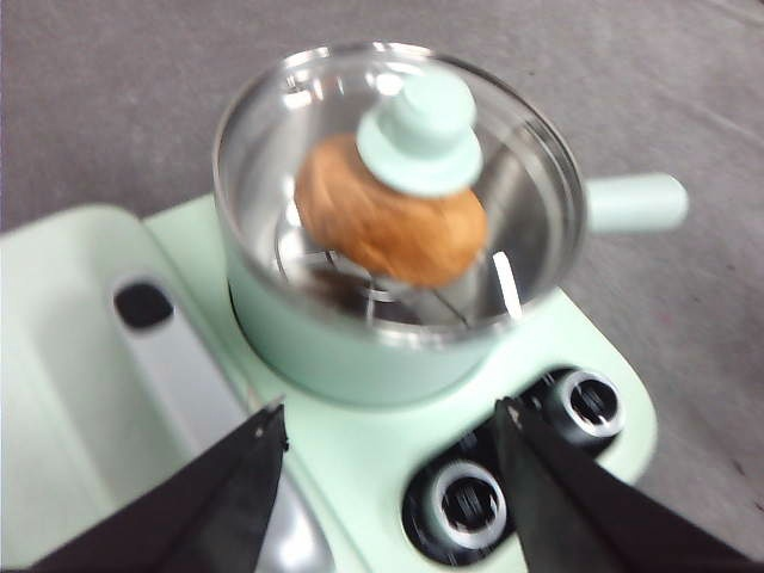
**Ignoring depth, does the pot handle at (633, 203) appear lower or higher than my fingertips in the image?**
Higher.

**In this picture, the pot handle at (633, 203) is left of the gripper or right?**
Right.

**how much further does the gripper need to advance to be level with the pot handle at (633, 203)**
0.179 metres.

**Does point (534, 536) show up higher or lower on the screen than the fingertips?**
Lower.

